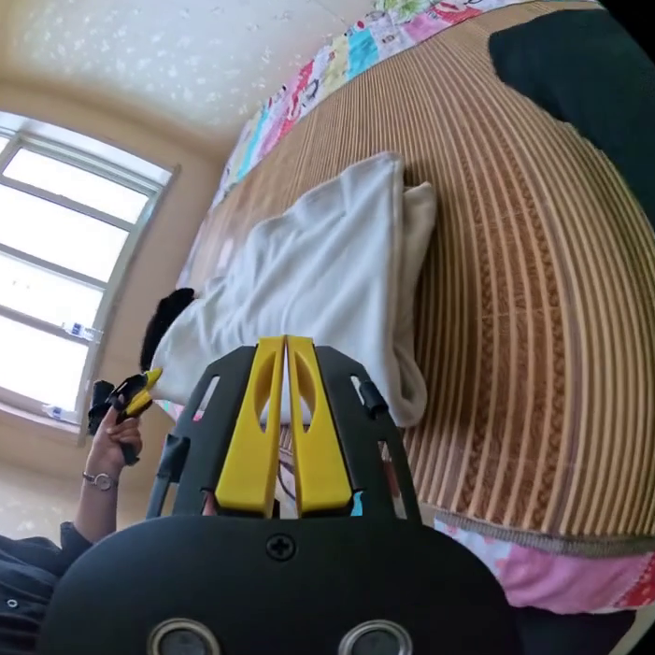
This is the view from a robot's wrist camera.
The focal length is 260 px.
(1) Quick one: depth of the surface at (280, 192) in inches?
Solution: 20.7in
(2) What distance separates the surface at (169, 313) from the camera in inches?
Solution: 26.8in
(3) Which one's nearer, the surface at (443, 268) or the surface at (84, 356)?
Solution: the surface at (443, 268)
(4) Camera-to-surface at (70, 438) range in inches?
Solution: 34.1in
